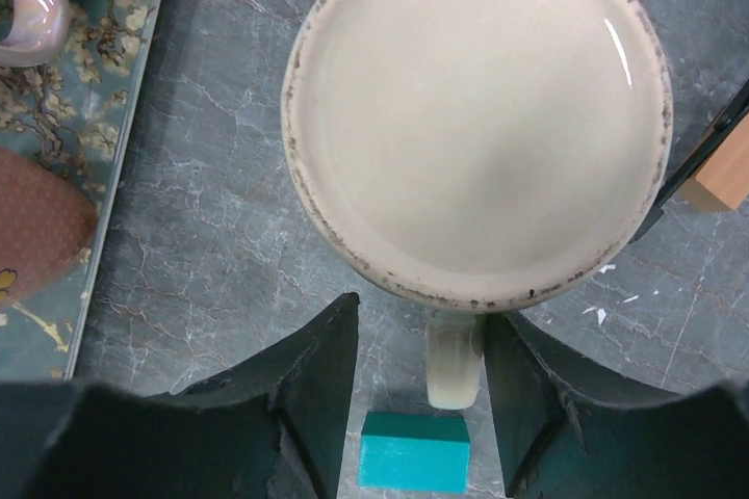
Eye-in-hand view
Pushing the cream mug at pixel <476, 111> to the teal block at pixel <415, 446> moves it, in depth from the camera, farther
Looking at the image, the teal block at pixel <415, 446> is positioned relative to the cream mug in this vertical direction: down.
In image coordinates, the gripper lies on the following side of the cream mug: left.
